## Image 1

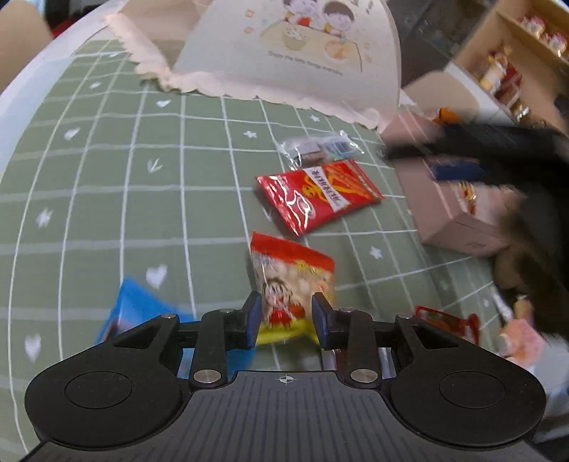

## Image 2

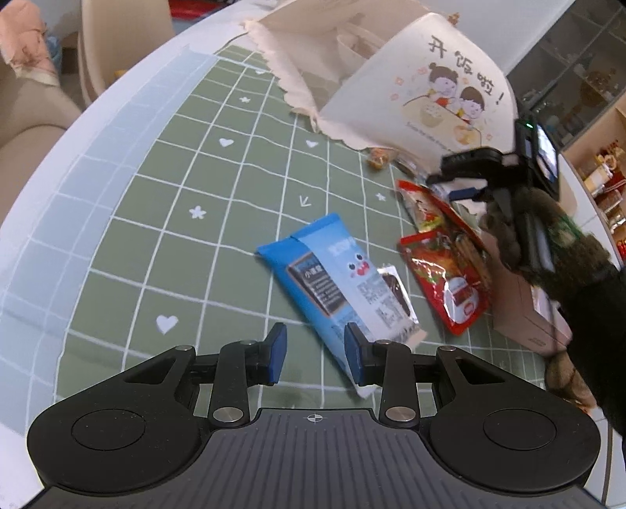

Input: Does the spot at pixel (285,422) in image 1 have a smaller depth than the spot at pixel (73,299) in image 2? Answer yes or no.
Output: Yes
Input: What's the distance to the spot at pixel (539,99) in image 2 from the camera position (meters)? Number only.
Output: 1.174
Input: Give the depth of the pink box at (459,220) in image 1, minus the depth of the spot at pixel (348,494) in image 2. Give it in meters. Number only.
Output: 0.208
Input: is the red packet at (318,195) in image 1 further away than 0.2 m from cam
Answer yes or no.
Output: Yes
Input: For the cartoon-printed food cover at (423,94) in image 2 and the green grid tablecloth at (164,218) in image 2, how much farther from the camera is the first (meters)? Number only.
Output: 0.150
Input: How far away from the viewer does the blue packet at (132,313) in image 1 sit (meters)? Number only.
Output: 0.127
